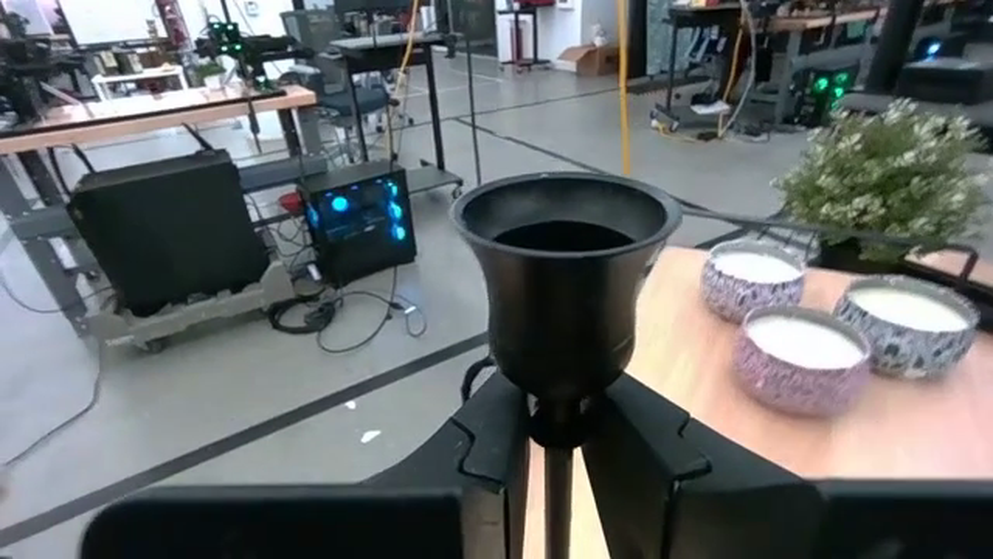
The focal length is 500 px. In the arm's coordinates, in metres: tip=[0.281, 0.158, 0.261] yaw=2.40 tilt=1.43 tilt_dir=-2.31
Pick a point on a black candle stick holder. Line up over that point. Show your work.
Black candle stick holder: pixel (567, 264)
Spot straight below the gripper: (546, 372)
Offset right in the picture ≈ 0.000 m
Offset up in the picture ≈ -0.024 m, ignoring height (the point only appears above the landing spot because of the viewpoint)
Picture right, in the arm's axes = (cos(yaw), sin(yaw)) = (cos(2.40), sin(2.40)) = (-0.737, 0.675)
Picture up, in the arm's axes = (-sin(yaw), cos(yaw)) = (-0.675, -0.737)
Move = offset right × picture right + offset up × picture up = 0.000 × (-0.737, 0.675) + (-0.024) × (-0.675, -0.737) = (0.016, 0.018) m
New position = tip + move = (0.281, 0.158) + (0.016, 0.018) = (0.297, 0.176) m
Length of the move = √(0.016² + 0.018²) = 0.024 m
Lined up to begin with (within 0.02 m)? 0.024 ≥ 0.02, so no
